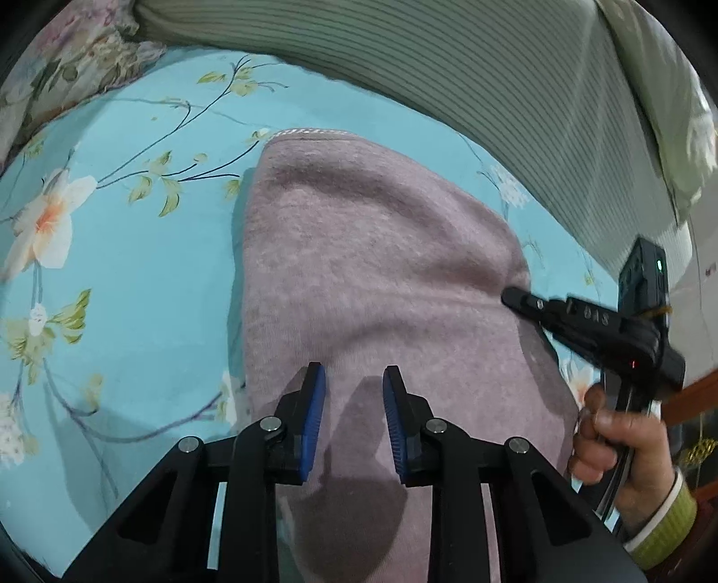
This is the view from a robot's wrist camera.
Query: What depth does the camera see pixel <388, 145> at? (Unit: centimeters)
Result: about 22.7 centimeters
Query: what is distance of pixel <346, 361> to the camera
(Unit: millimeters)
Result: about 118 millimeters
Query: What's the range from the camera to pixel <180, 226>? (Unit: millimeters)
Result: about 143 millimeters
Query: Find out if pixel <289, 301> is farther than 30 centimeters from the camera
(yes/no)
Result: no
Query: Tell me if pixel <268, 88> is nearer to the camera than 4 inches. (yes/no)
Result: no
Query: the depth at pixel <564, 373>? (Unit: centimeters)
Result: about 25.5 centimeters
